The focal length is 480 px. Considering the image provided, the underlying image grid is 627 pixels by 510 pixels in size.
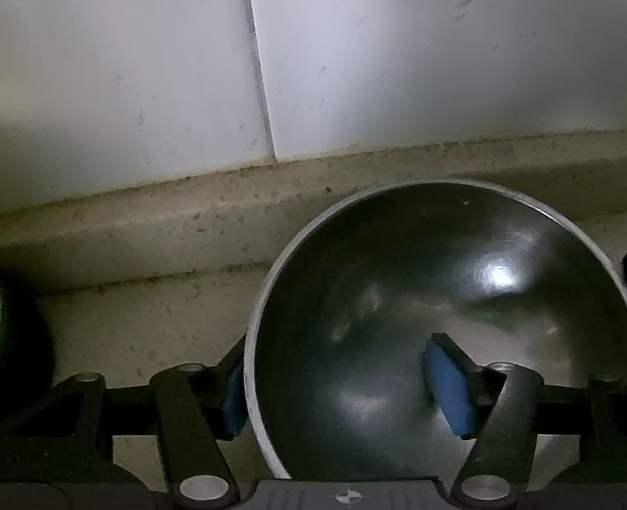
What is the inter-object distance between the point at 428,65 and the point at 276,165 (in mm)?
64

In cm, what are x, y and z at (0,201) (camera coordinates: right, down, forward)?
(-12.4, -1.9, 15.8)

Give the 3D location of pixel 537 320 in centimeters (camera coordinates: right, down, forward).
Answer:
(7.5, 2.3, 14.7)

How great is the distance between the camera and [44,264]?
0.172 metres

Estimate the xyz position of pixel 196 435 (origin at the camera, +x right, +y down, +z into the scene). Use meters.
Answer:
(-0.020, 0.030, 0.074)

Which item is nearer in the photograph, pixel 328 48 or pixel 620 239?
pixel 328 48

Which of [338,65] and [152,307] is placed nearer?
[338,65]

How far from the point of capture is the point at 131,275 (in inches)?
7.42

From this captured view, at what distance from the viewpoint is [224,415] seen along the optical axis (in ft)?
0.336

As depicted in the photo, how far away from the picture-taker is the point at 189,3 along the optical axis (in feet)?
0.377

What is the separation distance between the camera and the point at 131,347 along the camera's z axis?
0.182 m

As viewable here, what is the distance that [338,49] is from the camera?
136mm

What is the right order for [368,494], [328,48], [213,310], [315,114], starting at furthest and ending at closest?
[213,310]
[315,114]
[328,48]
[368,494]

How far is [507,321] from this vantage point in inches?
5.96

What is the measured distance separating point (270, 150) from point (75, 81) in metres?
0.073

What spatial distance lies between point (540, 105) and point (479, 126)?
27mm

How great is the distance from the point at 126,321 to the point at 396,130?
13.1cm

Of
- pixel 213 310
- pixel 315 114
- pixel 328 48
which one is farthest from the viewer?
pixel 213 310

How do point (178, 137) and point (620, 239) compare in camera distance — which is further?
point (620, 239)

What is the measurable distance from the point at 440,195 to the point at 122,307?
0.135m

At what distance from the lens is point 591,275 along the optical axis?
132mm

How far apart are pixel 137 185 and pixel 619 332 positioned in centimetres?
17.2

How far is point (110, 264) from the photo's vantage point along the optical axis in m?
0.180
